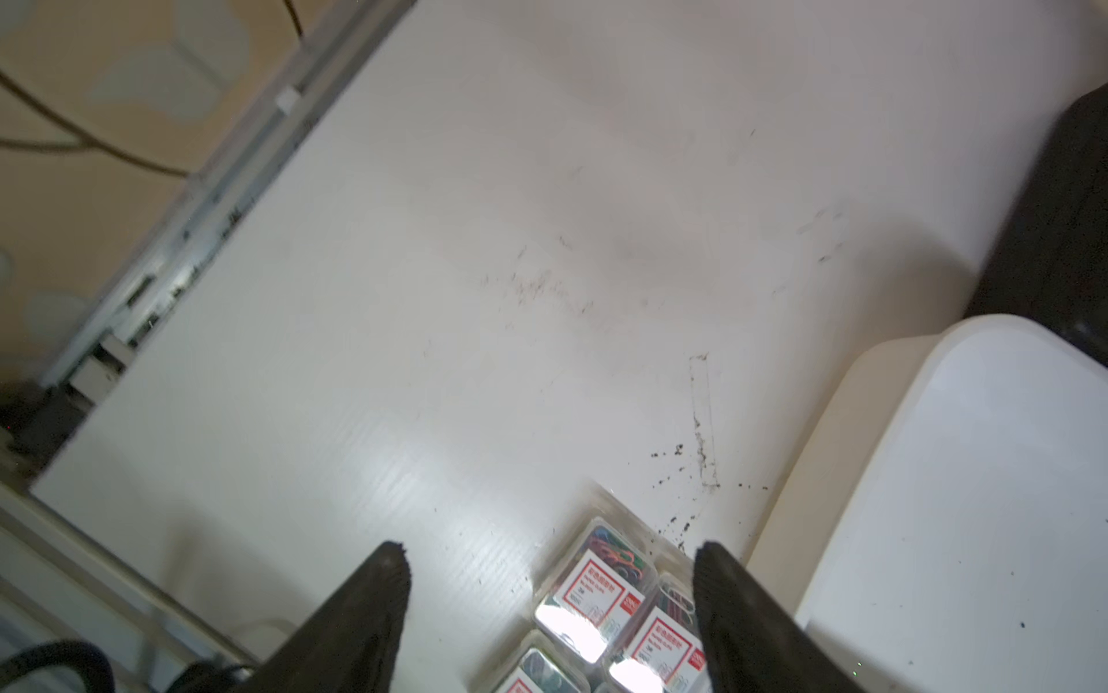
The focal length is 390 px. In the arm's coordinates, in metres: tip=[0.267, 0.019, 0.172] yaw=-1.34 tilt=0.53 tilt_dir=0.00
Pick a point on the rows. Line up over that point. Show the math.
Rows: at (599, 585)
Where the gripper would land: (522, 437)
Error right in the image ≈ 0.046 m
Error up in the image ≈ -0.080 m
Image right, in the arm's axes = (cos(yaw), sin(yaw)) = (cos(-1.34), sin(-1.34)) = (0.229, -0.973)
Image up, in the arm's axes = (-sin(yaw), cos(yaw)) = (0.973, 0.229)
Move = error right × image right + error up × image up = 0.046 × (0.229, -0.973) + (-0.080) × (0.973, 0.229) = (-0.067, -0.063) m
New position = tip + move = (0.267, 0.019) + (-0.067, -0.063) = (0.200, -0.044) m
Length of the move = √((-0.067)² + (-0.063)²) = 0.092 m
Lined up before the move (within 0.02 m)? 0.092 ≥ 0.02, so no
